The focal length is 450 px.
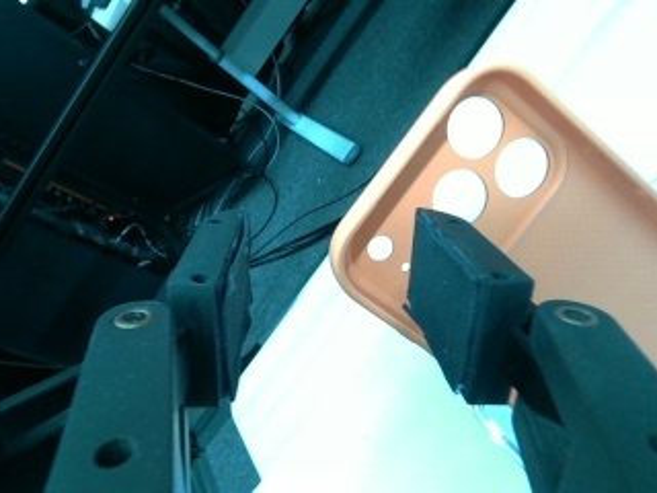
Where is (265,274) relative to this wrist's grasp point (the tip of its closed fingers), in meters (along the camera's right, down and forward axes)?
(-0.204, 0.086, 1.297)

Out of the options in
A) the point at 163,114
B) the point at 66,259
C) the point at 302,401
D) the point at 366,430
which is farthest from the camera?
the point at 163,114

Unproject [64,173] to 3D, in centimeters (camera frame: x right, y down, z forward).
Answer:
(-91.6, -25.3, 149.1)

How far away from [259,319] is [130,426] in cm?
132.4

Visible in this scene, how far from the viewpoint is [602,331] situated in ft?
0.225

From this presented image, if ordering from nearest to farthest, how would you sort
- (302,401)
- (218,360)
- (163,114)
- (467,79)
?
1. (218,360)
2. (467,79)
3. (302,401)
4. (163,114)

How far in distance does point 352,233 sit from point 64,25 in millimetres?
1400

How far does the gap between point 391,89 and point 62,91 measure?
97.5 cm

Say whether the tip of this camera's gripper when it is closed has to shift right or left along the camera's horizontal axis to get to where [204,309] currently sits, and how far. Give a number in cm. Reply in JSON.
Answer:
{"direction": "left", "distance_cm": 2.5}

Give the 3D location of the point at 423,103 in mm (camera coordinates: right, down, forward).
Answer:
(264, -398, 1257)

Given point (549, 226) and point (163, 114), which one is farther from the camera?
point (163, 114)

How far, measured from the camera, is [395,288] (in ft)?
0.445

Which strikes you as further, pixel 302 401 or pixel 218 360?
pixel 302 401

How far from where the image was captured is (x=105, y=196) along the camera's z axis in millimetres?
1587

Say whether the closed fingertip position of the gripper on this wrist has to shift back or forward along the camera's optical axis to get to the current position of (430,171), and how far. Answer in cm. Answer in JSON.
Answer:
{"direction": "forward", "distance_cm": 1.9}

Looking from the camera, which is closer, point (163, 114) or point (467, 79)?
point (467, 79)

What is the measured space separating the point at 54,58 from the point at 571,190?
4.637 feet

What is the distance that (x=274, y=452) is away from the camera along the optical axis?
309 millimetres

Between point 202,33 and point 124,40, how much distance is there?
610 mm

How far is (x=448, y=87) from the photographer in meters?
0.121

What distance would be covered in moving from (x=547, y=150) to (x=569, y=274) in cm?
4.0

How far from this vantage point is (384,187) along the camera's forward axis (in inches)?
4.91

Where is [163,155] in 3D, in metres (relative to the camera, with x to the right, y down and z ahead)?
(-0.573, -0.316, 1.512)

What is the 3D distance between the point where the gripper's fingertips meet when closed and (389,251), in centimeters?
2.7

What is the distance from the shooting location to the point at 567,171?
13.5cm

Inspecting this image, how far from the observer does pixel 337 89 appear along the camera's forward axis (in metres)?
1.552

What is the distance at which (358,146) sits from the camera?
52.74 inches
